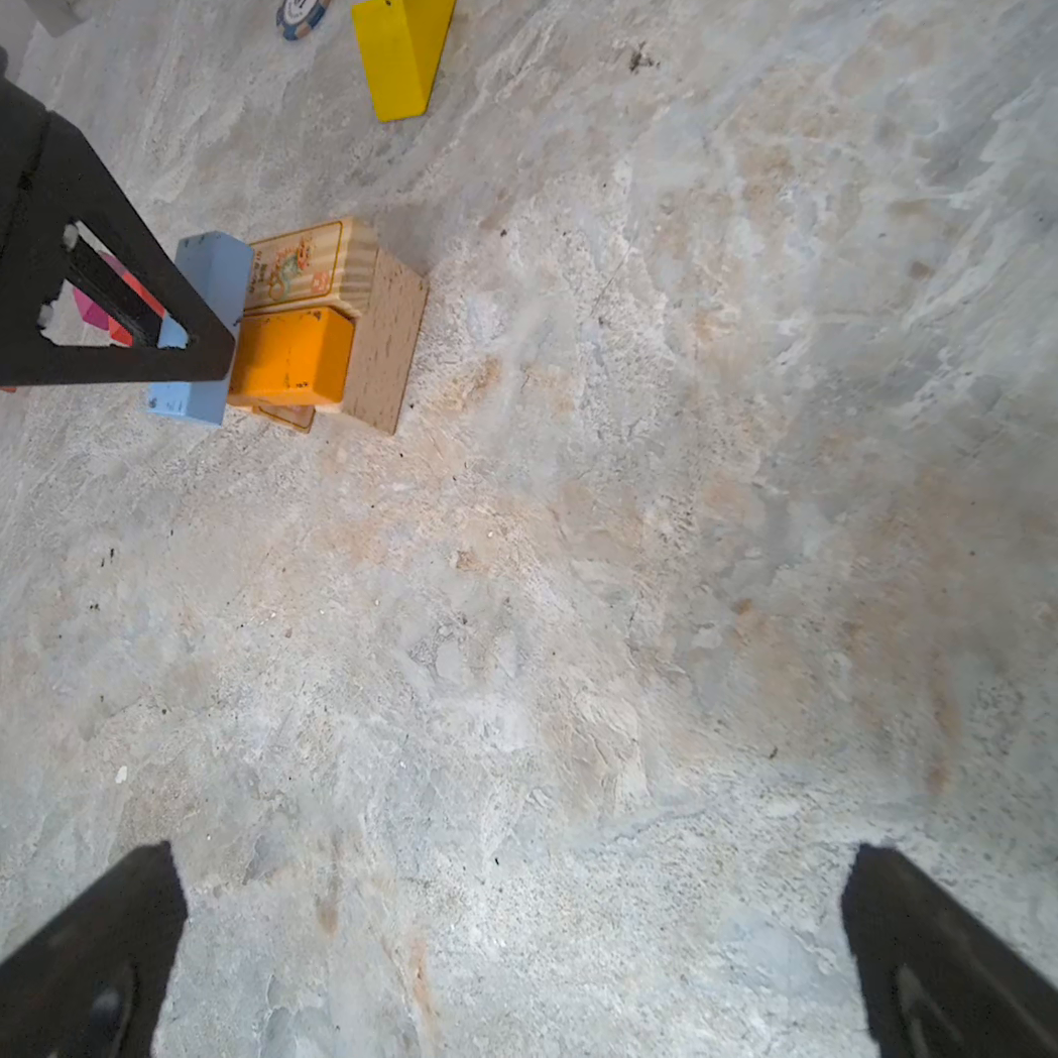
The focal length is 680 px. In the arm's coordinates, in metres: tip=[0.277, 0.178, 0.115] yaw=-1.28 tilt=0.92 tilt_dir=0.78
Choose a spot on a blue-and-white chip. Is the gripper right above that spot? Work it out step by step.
Blue-and-white chip: at (305, 2)
Spot straight below the gripper: (707, 813)
Offset right in the image ≈ -0.171 m
Offset up in the image ≈ 0.362 m
Image right, in the arm's axes = (cos(yaw), sin(yaw)) = (cos(-1.28), sin(-1.28)) = (0.287, -0.958)
Image up, in the arm's axes = (-sin(yaw), cos(yaw)) = (0.958, 0.287)
Move = offset right · image right + offset up · image up = -0.171 · (0.287, -0.958) + 0.362 · (0.958, 0.287) = (0.298, 0.268) m
Goal = tip + move = (0.277, 0.178) + (0.298, 0.268) = (0.575, 0.446) m
Distance to move = √(0.298² + 0.268²) = 0.401 m
Lined up (within 0.02 m)? 0.401 ≥ 0.02, so no
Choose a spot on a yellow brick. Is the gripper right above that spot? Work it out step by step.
Yellow brick: at (404, 49)
Spot straight below the gripper: (707, 813)
Offset right in the image ≈ -0.090 m
Offset up in the image ≈ 0.270 m
Image right, in the arm's axes = (cos(yaw), sin(yaw)) = (cos(-1.28), sin(-1.28)) = (0.287, -0.958)
Image up, in the arm's axes = (-sin(yaw), cos(yaw)) = (0.958, 0.287)
Move = offset right · image right + offset up · image up = -0.090 · (0.287, -0.958) + 0.270 · (0.958, 0.287) = (0.233, 0.164) m
Goal = tip + move = (0.277, 0.178) + (0.233, 0.164) = (0.510, 0.342) m
Distance to move = √(0.233² + 0.164²) = 0.285 m
Lined up (within 0.02 m)? 0.285 ≥ 0.02, so no
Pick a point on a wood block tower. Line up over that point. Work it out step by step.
Wood block tower: at (331, 322)
Spot straight below the gripper: (707, 813)
Offset right in the image ≈ -0.101 m
Offset up in the image ≈ 0.144 m
Image right, in the arm's axes = (cos(yaw), sin(yaw)) = (cos(-1.28), sin(-1.28)) = (0.287, -0.958)
Image up, in the arm's axes = (-sin(yaw), cos(yaw)) = (0.958, 0.287)
Move = offset right · image right + offset up · image up = -0.101 · (0.287, -0.958) + 0.144 · (0.958, 0.287) = (0.109, 0.138) m
Goal = tip + move = (0.277, 0.178) + (0.109, 0.138) = (0.386, 0.316) m
Distance to move = √(0.109² + 0.138²) = 0.176 m
Lined up before moving (within 0.02 m)? 0.176 ≥ 0.02, so no
